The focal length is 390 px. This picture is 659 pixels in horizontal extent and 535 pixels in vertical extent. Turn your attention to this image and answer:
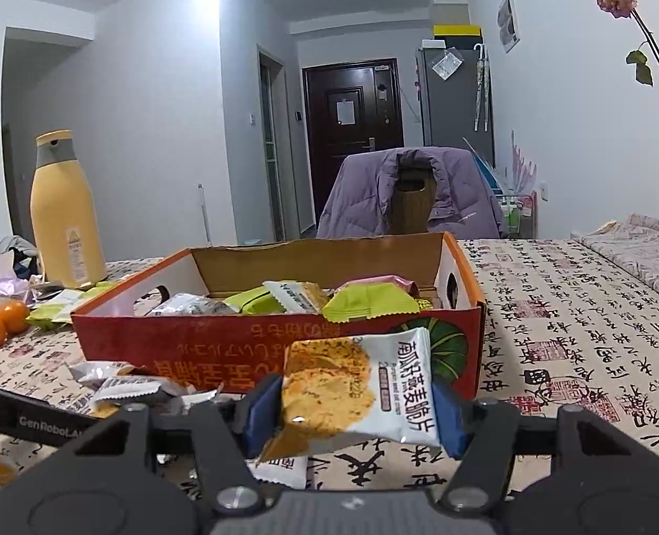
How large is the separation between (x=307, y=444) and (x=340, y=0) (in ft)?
15.192

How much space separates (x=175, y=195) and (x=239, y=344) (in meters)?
2.980

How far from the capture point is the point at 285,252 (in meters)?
0.474

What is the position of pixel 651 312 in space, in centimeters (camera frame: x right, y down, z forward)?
(34.7, 4.3, 31.6)

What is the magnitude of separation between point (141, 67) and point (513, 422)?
137.46 inches

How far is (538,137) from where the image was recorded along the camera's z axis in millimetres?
1727

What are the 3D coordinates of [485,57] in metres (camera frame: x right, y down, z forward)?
(1.200, -1.690, 2.607)

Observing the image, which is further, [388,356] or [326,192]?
[326,192]

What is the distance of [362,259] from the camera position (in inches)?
18.00

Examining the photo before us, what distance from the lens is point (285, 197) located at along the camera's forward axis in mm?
4154

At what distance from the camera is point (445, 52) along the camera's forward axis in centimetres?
268.1

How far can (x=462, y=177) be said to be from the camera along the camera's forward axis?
117.5 cm

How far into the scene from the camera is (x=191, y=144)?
2.791 m

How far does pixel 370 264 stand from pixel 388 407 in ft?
1.112

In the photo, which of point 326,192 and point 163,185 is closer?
point 163,185

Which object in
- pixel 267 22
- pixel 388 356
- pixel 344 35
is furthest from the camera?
pixel 344 35

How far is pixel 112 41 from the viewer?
2642mm

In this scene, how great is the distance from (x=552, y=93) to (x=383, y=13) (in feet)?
11.115

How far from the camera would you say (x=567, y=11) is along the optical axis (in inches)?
41.78

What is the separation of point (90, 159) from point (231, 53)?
1.546 meters

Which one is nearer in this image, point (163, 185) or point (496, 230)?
point (496, 230)

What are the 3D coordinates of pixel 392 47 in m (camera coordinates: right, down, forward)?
(0.740, -2.753, 4.272)

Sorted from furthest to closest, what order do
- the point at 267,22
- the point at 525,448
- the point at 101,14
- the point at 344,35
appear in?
the point at 344,35
the point at 267,22
the point at 101,14
the point at 525,448
